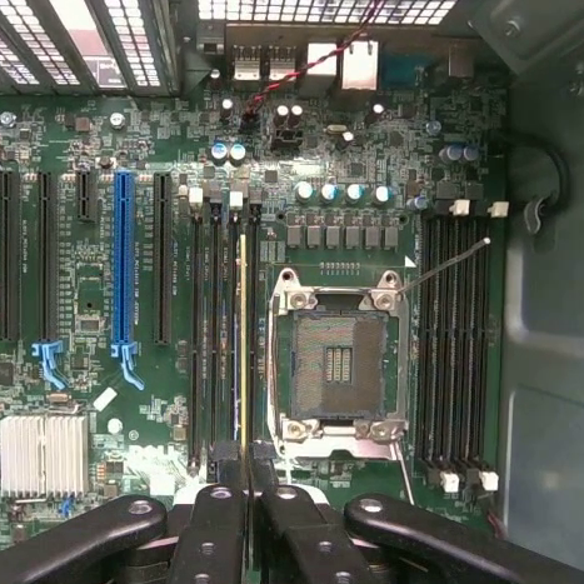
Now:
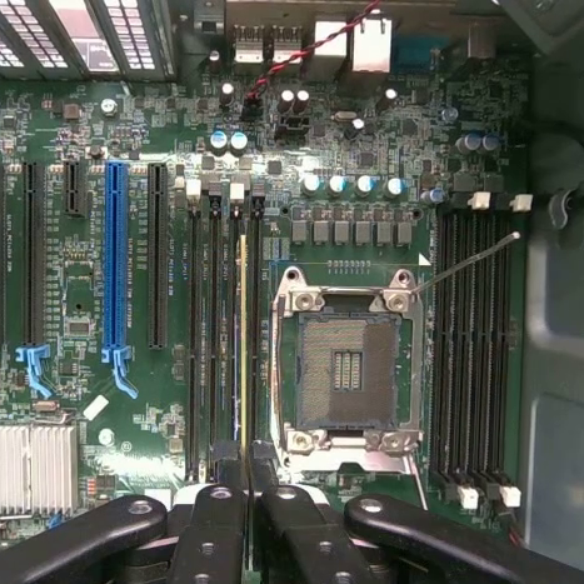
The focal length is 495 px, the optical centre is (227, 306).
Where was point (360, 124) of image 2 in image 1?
[350, 136]
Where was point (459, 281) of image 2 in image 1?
[442, 282]
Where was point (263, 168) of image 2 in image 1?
[260, 177]
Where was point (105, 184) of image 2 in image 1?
[114, 192]
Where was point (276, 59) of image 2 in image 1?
[272, 77]
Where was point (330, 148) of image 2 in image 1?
[322, 158]
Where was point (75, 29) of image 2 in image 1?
[86, 48]
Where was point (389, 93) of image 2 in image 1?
[376, 107]
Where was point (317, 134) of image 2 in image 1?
[310, 145]
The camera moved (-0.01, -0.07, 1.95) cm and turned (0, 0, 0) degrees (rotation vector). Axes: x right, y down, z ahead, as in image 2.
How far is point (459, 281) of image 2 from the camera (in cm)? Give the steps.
In image 1: (442, 282)
Lens distortion: small
Corrected for the turn = (442, 282) rotated by (0, 0, 0) degrees = (442, 282)
Parallax in x = 442 - 459 = -17 px
Pixels from centre = 442 - 227 = 215 px
Depth = (focal length · move right - pixels from centre · move ahead) / parallax = (495 · (-0.01) - 215 · 1.95) / (-17) = (-4.95 - 419.25) / (-17) = -424.2 / (-17) = 25.0 cm
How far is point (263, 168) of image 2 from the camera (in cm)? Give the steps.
In image 1: (260, 177)
Lens distortion: small
Corrected for the turn = (260, 177) rotated by (0, 0, 0) degrees = (260, 177)
Parallax in y = 177 - 168 = 9 px, too small to triangulate
Depth by eye ≈ 24.6 cm
